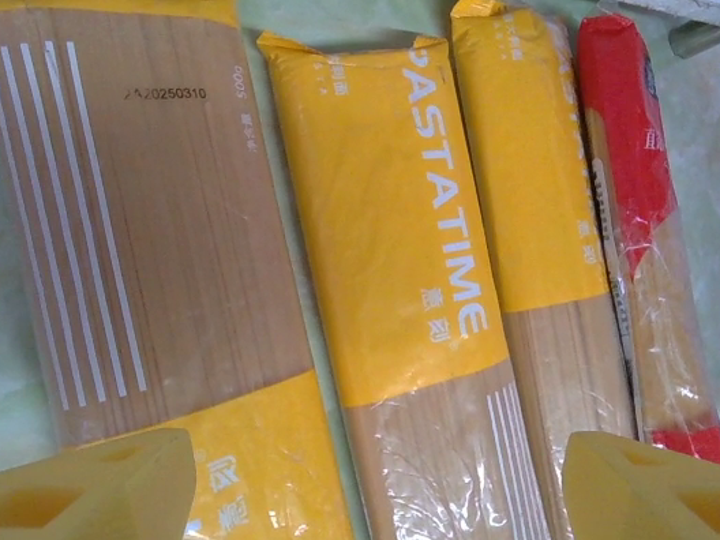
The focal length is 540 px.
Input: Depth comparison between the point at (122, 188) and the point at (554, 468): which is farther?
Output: the point at (554, 468)
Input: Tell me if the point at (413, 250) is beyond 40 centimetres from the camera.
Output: nope
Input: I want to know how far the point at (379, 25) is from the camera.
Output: 25.1 centimetres
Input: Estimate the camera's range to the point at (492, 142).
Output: 25.4 centimetres
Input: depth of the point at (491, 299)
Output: 23.1 centimetres
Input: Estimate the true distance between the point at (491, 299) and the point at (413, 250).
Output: 4.4 centimetres
